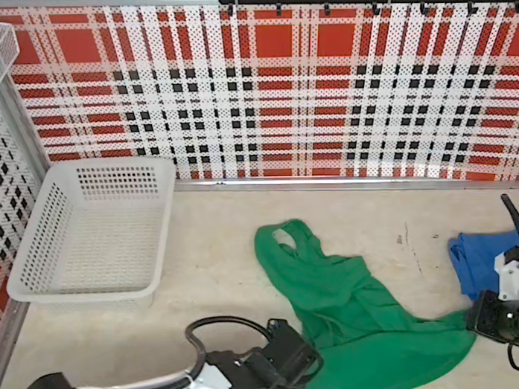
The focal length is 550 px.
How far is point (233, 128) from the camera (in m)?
1.177
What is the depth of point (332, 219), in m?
1.166
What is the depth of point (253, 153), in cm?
124.8
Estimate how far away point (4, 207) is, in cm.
109.0
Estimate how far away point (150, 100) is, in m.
1.119
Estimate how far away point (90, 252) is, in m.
1.102
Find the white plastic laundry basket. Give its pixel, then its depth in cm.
(96, 230), 115.2 cm
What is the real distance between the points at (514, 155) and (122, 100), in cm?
85.9
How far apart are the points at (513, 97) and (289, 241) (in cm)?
54.6
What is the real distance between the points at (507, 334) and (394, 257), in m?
0.357
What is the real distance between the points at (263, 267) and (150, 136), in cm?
39.1
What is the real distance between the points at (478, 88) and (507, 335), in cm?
54.8
